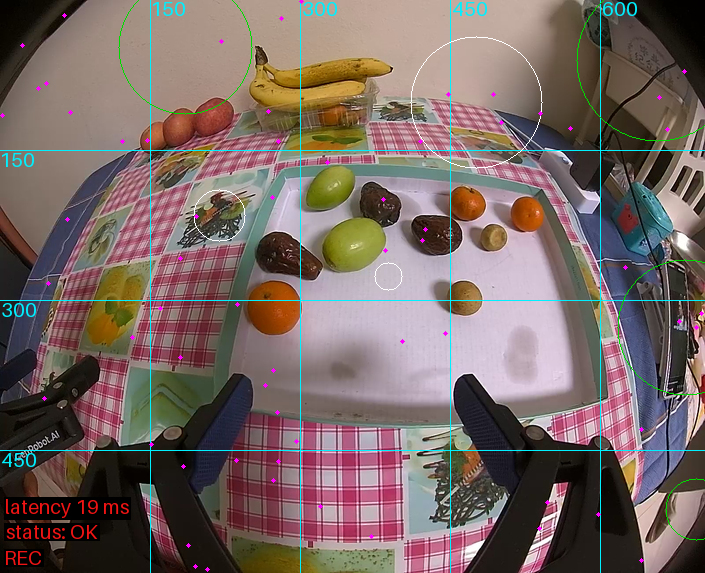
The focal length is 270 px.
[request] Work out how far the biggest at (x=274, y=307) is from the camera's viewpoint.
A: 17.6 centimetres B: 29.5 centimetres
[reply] A
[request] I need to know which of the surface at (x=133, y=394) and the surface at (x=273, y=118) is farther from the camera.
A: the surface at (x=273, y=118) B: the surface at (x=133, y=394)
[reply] A
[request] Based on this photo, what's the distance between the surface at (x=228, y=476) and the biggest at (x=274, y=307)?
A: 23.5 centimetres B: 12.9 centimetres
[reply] B
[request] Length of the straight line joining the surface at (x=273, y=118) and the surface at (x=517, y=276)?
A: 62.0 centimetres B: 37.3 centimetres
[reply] B
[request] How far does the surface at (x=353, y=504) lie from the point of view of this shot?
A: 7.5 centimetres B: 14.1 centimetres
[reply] B
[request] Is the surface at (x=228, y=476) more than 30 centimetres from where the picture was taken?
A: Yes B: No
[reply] B
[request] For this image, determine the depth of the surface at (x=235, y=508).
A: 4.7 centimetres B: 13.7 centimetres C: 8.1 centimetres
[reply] B
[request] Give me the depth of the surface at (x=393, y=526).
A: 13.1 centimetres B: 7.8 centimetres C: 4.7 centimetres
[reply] A
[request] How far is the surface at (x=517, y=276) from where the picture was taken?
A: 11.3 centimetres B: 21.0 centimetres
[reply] B
